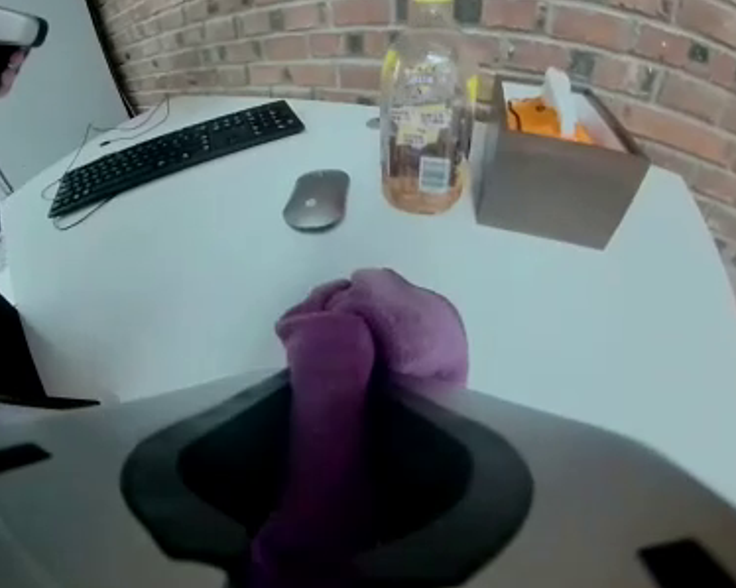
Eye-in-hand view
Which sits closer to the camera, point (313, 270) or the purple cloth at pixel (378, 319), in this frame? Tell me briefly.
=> Closer: the purple cloth at pixel (378, 319)
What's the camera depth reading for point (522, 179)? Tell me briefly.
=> That's 22.1 cm.
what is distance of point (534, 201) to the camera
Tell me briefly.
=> I'd say 23.3 cm.
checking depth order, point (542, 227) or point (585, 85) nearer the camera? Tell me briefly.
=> Point (542, 227) is nearer the lens.
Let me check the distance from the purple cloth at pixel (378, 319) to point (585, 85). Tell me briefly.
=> Approximately 49.3 cm.
